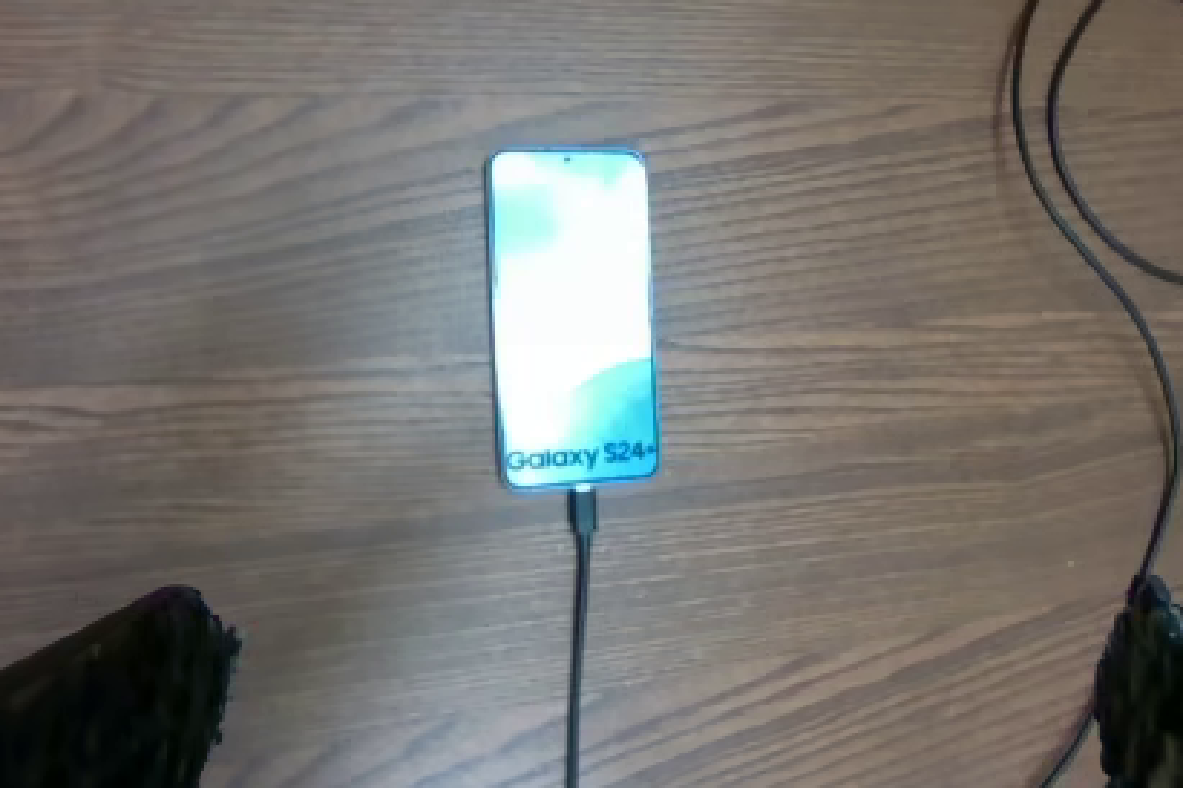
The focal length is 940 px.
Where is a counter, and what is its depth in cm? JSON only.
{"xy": [99, 225], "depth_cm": 39.2}
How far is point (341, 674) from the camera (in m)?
0.409
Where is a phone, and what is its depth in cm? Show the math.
Position in the image: (574, 317)
Endpoints: (564, 148), (579, 484)
Size in the image = √((579 - 564)² + (484 - 148)²) = 336 px
Physical size ≈ 15.9 cm
Depth = focal length · physical size / size in the image = 940 · 15.9 / 336 = 44.5 cm
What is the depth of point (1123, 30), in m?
0.568
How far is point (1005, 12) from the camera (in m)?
0.542
